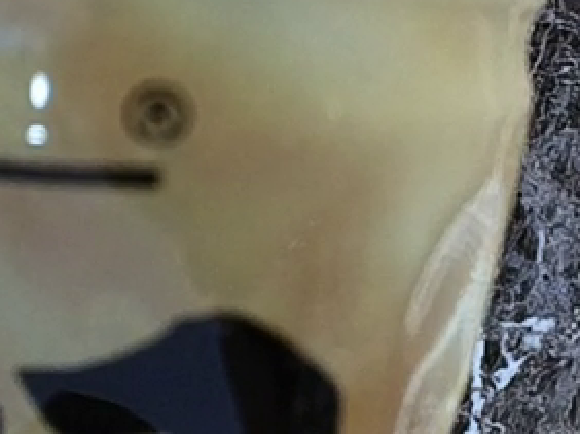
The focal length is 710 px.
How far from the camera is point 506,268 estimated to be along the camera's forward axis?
36.2 cm

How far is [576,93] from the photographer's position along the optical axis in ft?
1.24

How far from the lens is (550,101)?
15.08 inches

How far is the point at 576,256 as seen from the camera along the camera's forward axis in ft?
1.14
